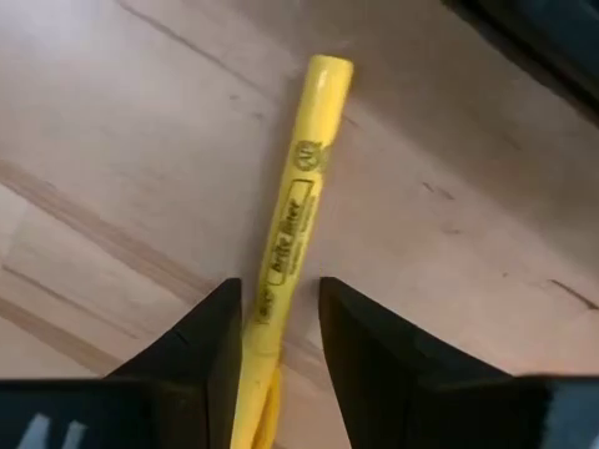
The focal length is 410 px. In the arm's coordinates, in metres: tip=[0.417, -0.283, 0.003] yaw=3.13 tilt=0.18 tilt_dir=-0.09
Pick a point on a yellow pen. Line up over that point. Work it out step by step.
Yellow pen: at (296, 213)
Going straight down, the gripper lands at: (285, 293)
Gap right in the image ≈ 0.003 m
Gap up in the image ≈ 0.025 m
Image right, in the arm's axes = (cos(yaw), sin(yaw)) = (cos(3.13), sin(3.13)) = (-1.000, 0.012)
Image up, in the arm's axes = (-sin(yaw), cos(yaw)) = (-0.012, -1.000)
Move = gap right × image right + gap up × image up = 0.003 × (-1.000, 0.012) + 0.025 × (-0.012, -1.000) = (-0.003, -0.025) m
Goal = tip + move = (0.417, -0.283) + (-0.003, -0.025) = (0.414, -0.308) m
Length of the move = √((-0.003)² + (-0.025)²) = 0.025 m
Lined up already (within 0.02 m)? 0.025 ≥ 0.02, so no
